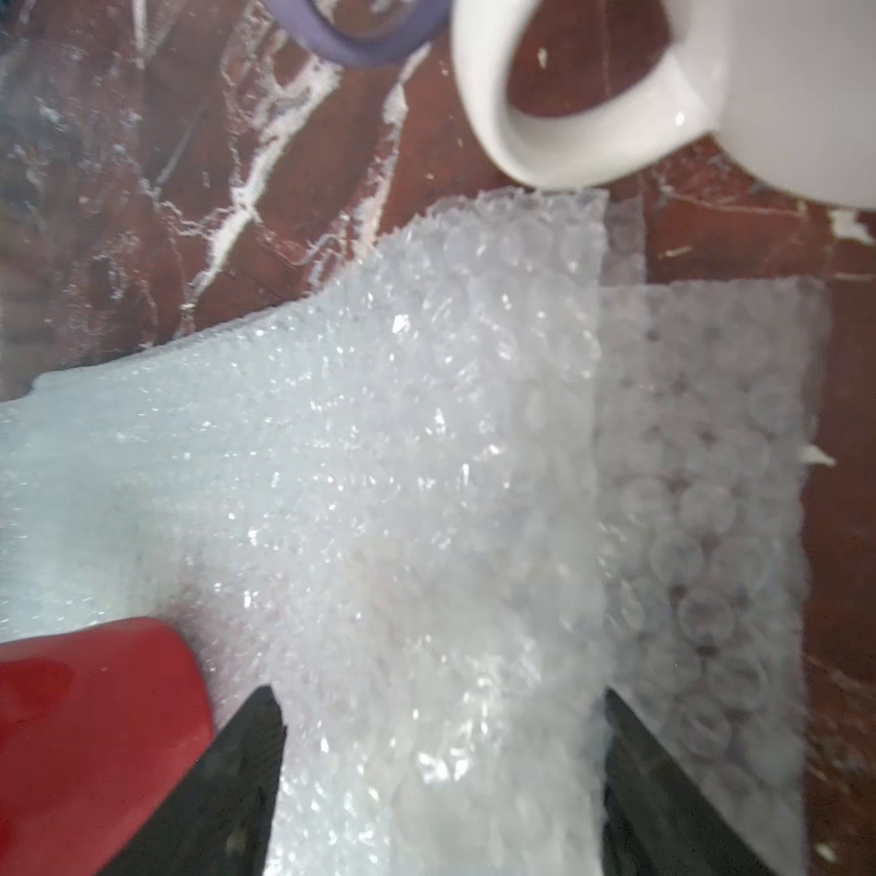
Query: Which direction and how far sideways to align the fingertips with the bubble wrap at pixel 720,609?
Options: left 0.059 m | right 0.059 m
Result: right 0.059 m
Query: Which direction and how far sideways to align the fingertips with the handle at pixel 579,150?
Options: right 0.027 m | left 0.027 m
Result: right 0.027 m
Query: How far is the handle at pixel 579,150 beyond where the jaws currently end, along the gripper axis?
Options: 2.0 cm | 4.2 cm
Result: 4.2 cm
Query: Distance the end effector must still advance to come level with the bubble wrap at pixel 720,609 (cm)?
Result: 1.3 cm
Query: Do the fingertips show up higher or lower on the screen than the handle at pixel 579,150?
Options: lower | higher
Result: lower
